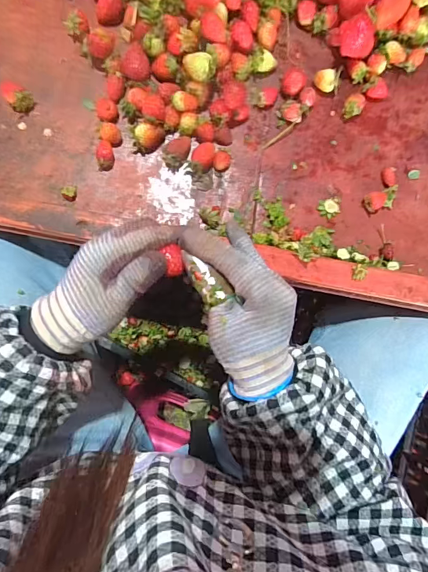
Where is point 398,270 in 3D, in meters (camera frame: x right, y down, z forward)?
(0.207, -0.017, 0.435)

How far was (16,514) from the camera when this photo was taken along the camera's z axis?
0.23 m

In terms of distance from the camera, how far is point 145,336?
69.5 centimetres

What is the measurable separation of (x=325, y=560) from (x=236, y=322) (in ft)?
0.56

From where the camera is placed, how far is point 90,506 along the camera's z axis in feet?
0.80

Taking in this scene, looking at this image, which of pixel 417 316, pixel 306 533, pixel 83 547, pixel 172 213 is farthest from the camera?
pixel 417 316

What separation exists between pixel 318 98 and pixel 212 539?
1.468 feet

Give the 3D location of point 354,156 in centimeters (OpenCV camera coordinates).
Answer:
(16.1, -14.7, 45.0)

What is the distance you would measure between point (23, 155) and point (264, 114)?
0.27 m

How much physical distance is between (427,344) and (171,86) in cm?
41.0

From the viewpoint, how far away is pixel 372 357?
45.1cm

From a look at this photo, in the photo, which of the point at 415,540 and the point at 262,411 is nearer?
the point at 262,411

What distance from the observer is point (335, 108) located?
454mm

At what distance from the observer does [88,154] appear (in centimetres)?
42.9

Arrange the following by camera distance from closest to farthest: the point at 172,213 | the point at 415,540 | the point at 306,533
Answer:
the point at 306,533 < the point at 415,540 < the point at 172,213

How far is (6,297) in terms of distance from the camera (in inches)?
16.83

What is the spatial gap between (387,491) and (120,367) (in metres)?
0.63

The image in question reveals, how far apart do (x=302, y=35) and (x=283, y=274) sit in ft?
0.93

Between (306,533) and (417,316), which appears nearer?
(306,533)

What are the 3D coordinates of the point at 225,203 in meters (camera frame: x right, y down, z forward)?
(0.013, -0.092, 0.437)

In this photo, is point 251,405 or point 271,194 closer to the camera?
point 251,405

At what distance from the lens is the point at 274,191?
0.44m

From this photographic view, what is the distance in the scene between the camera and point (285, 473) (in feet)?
0.99
